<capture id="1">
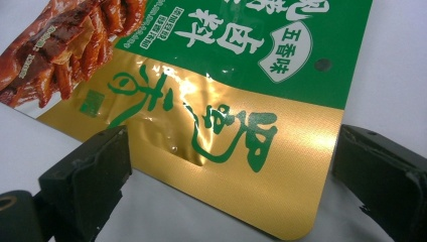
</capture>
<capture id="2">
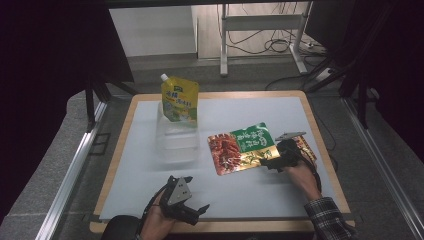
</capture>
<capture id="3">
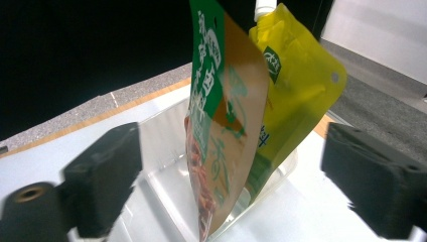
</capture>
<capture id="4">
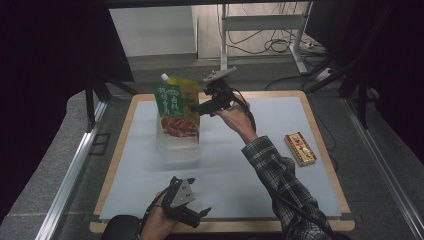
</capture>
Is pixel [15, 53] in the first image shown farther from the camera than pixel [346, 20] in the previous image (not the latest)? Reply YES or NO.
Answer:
NO
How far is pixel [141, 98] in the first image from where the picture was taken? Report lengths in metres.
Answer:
0.122 m
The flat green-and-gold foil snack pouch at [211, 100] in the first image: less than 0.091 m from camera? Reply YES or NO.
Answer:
NO
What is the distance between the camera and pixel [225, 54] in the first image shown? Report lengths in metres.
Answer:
0.123 m
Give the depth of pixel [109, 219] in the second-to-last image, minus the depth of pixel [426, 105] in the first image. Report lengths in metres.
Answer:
-0.039 m
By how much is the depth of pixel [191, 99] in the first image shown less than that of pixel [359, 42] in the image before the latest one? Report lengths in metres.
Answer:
1.314 m
